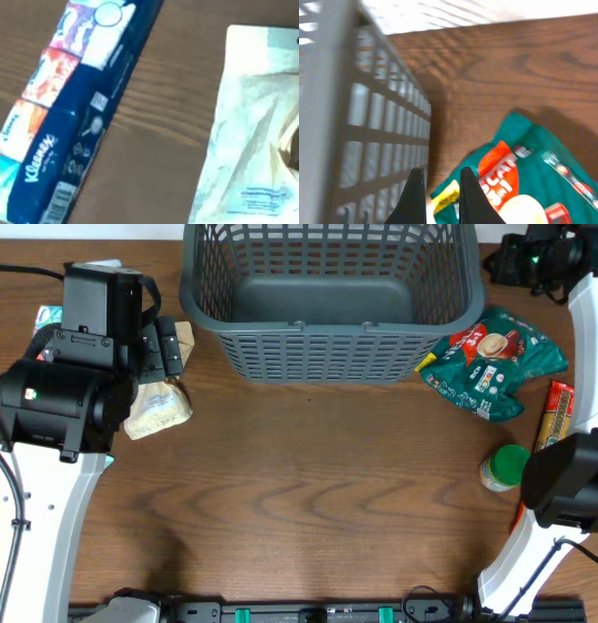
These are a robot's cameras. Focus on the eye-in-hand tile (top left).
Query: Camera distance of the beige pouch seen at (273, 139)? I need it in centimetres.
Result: 37.5cm
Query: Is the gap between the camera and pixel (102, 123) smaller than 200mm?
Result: no
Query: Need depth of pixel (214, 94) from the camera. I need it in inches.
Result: 18.0in
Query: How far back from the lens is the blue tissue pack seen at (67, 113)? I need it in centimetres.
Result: 43.4cm
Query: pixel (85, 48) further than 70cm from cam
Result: no
